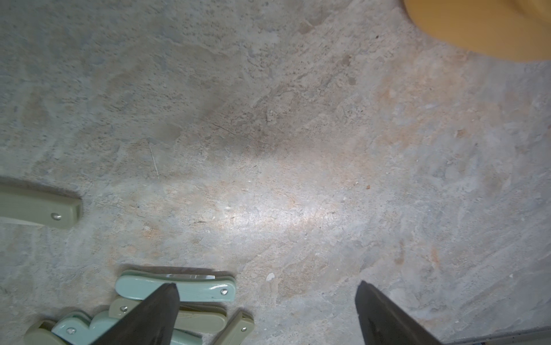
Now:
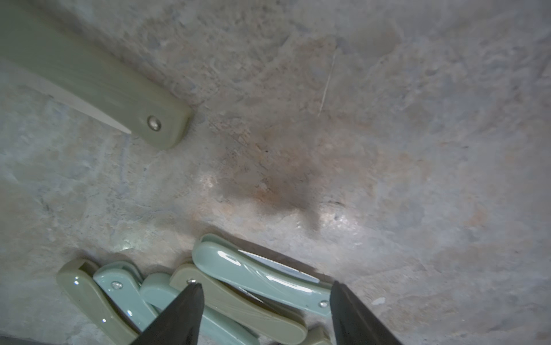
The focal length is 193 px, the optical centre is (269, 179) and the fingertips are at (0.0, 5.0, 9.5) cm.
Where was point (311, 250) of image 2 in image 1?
[201, 257]
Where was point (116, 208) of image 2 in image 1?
[55, 275]
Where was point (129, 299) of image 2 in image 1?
[83, 337]
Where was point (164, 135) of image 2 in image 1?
[65, 220]
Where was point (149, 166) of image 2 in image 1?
[67, 240]
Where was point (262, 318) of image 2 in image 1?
[186, 318]
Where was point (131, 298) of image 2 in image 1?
[84, 336]
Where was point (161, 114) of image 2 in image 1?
[58, 210]
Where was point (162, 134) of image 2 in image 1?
[63, 220]
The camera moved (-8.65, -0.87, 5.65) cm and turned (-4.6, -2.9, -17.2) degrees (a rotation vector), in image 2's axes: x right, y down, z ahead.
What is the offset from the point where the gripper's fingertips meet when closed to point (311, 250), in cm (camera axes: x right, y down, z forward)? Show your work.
Match in image 1: (201, 257)
Lens distortion: small
With the camera's turn undone = (201, 257) rotated by (4.6, 2.9, 17.2) degrees = (196, 218)
Disparity in x = 196 - 311 = -115 px
Pixels from centre = 196 - 269 = -73 px
Depth = (focal length * move right - pixels from centre * move ahead) / disparity = (193 * (-8.65) - (-73) * 5.65) / (-115) = (-1669.45 - (-412.45)) / (-115) = -1257 / (-115) = 10.9 cm
Right of the camera: about 2.4 cm
Down from the camera: about 3.8 cm
From the fingertips = (right, down, depth) - fingertips = (2.4, 3.8, 10.9) - (0.0, 5.0, 9.5) = (2.4, -1.2, 1.4) cm
Would the fingertips close on that exact spot? no
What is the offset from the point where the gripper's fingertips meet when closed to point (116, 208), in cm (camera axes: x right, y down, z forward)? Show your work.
Match in image 1: (55, 275)
Lens distortion: small
With the camera's turn undone = (55, 275) rotated by (4.6, 2.9, 17.2) degrees = (65, 192)
Disparity in x = 65 - 116 = -51 px
Pixels from centre = 65 - 269 = -204 px
Depth = (focal length * move right - pixels from centre * move ahead) / disparity = (193 * (-8.65) - (-204) * 5.65) / (-51) = (-1669.45 - (-1152.6)) / (-51) = -516.85 / (-51) = 10.1 cm
Right of the camera: about -7.9 cm
Down from the camera: about 1.4 cm
From the fingertips = (right, down, depth) - fingertips = (-7.9, 1.4, 10.1) - (0.0, 5.0, 9.5) = (-7.9, -3.6, 0.6) cm
Would the fingertips close on that exact spot? no
